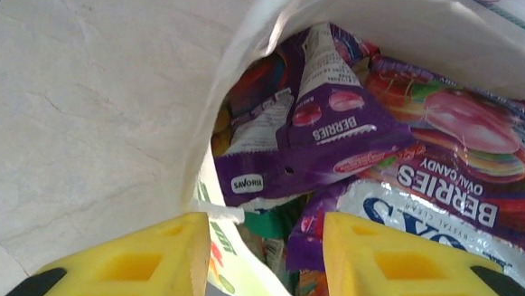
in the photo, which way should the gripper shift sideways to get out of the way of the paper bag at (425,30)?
left
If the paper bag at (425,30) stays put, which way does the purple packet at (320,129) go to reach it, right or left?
right
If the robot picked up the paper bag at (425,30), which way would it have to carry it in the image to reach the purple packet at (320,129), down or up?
down
